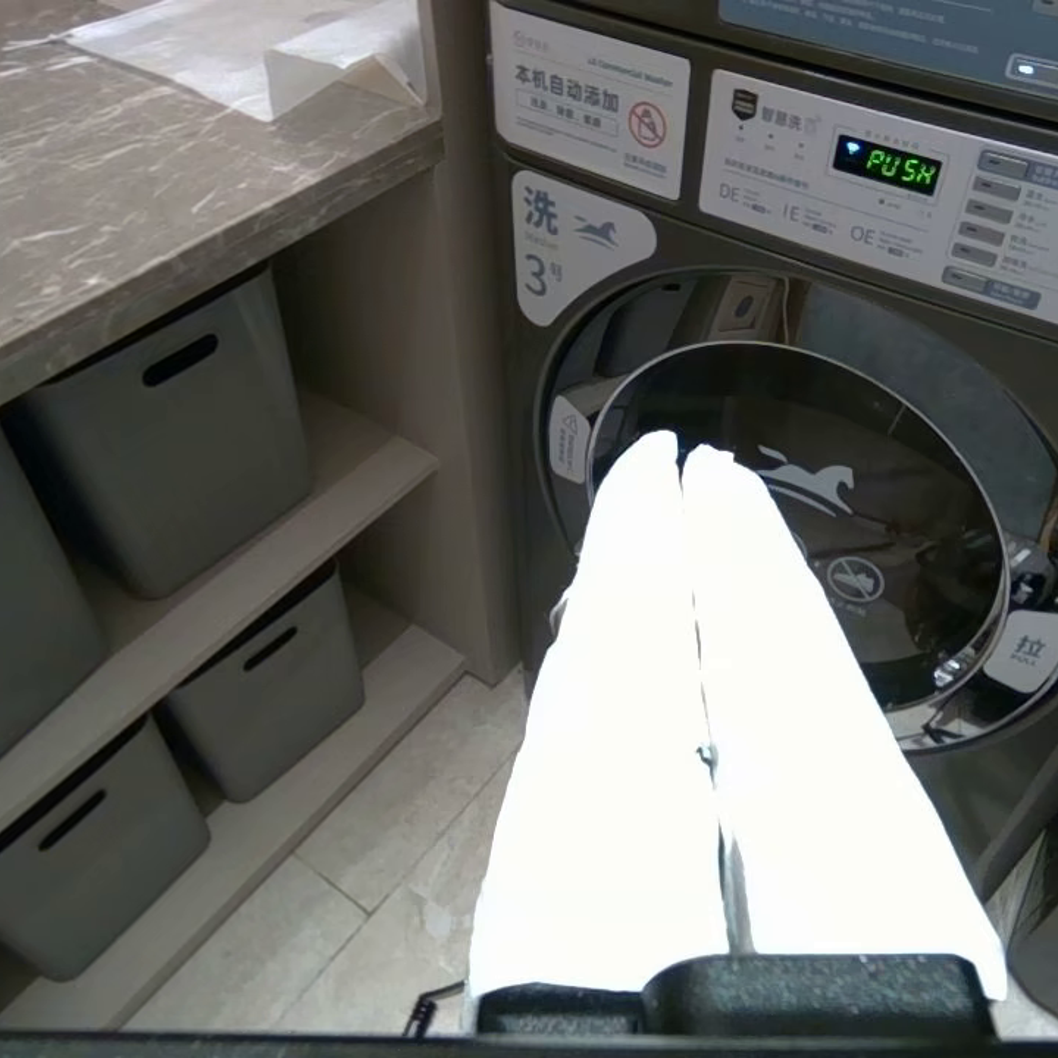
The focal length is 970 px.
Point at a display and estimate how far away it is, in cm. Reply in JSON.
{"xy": [880, 163], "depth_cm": 61.8}
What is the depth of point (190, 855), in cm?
119.7
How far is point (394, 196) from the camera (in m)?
0.91
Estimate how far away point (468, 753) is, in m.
1.36
